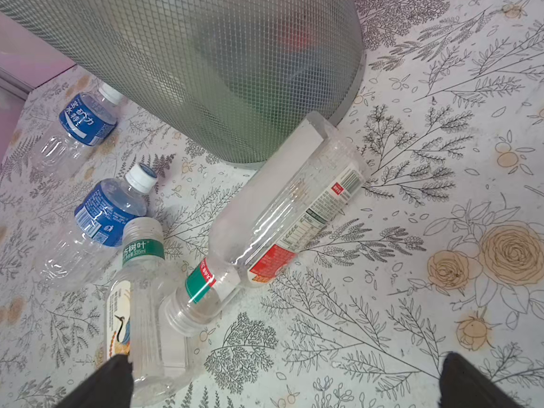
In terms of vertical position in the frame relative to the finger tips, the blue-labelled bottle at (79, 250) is further up.
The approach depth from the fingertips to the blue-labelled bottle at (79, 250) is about 23.2 cm.
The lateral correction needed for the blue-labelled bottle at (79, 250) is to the left.
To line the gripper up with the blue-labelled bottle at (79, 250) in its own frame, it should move 23.0 cm to the left and 12.7 cm down.
